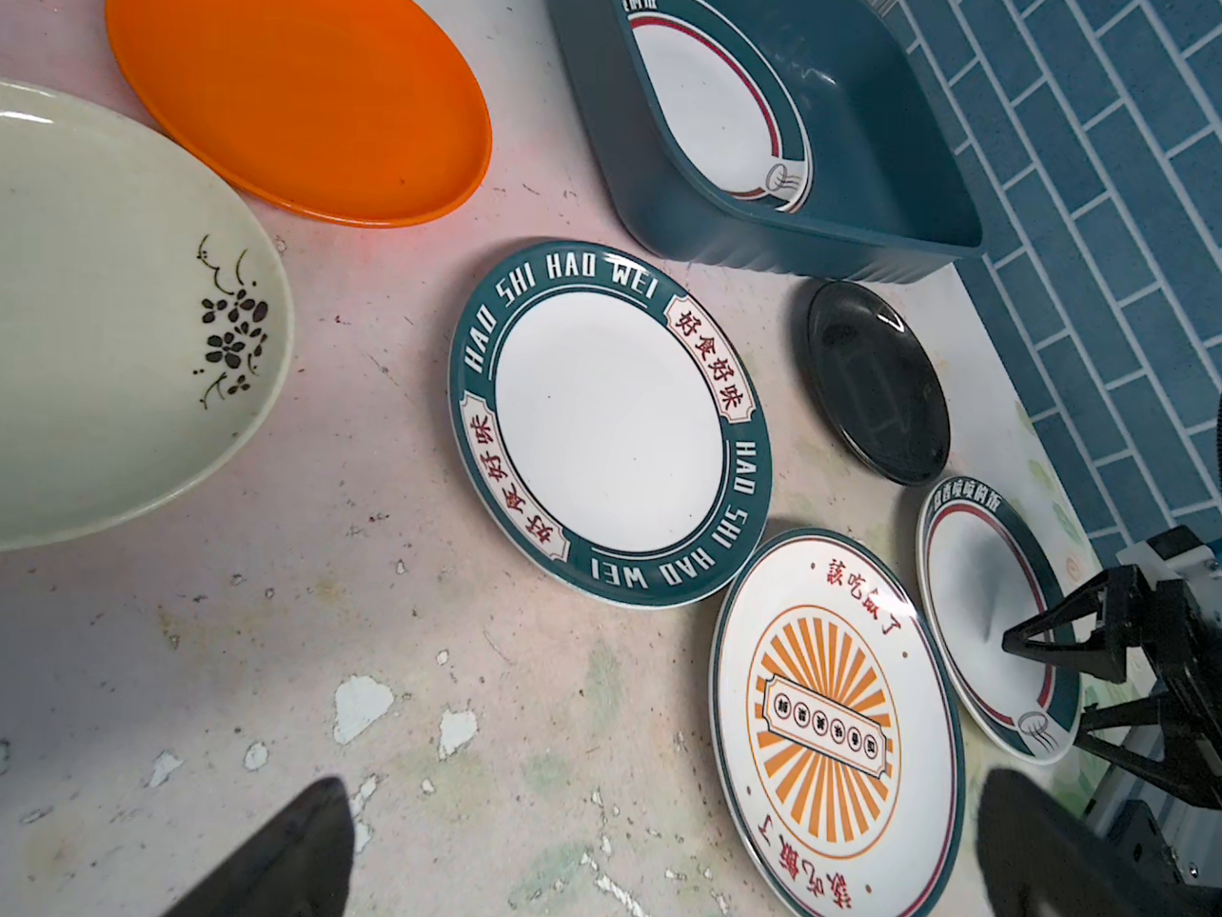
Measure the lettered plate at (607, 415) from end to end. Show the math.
Actual span ≈ 18.0 cm
Edge pixels: (522, 252), (696, 599)
Span in the image = sqrt((696 - 522)^2 + (599 - 252)^2) = 388 px
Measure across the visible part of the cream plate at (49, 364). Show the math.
Actual span ≈ 14.9 cm
Edge pixels: (33, 87), (33, 545)
Span in the image = 545 - 87 = 458 px
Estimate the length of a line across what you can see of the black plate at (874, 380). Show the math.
Actual span ≈ 15.0 cm
Edge pixels: (819, 290), (932, 477)
Span in the image = sqrt((932 - 819)^2 + (477 - 290)^2) = 218 px
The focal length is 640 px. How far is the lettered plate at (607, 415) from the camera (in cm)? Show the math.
Distance from the camera = focal length * actual span / span in the image = 640 * 18.0 / 388 = 29.7 cm
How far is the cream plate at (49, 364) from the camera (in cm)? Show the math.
Distance from the camera = focal length * actual span / span in the image = 640 * 14.9 / 458 = 20.8 cm
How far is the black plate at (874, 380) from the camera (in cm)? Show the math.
Distance from the camera = focal length * actual span / span in the image = 640 * 15.0 / 218 = 44.0 cm
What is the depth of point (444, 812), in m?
0.227
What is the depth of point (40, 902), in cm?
16.7
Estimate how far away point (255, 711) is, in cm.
20.7
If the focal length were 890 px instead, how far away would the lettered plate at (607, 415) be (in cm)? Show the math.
Distance from the camera = focal length * actual span / span in the image = 890 * 18.0 / 388 = 41.3 cm
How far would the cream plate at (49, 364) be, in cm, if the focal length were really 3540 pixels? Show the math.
Distance from the camera = focal length * actual span / span in the image = 3540 * 14.9 / 458 = 115.2 cm
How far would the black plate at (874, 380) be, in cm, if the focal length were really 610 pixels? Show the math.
Distance from the camera = focal length * actual span / span in the image = 610 * 15.0 / 218 = 42.0 cm
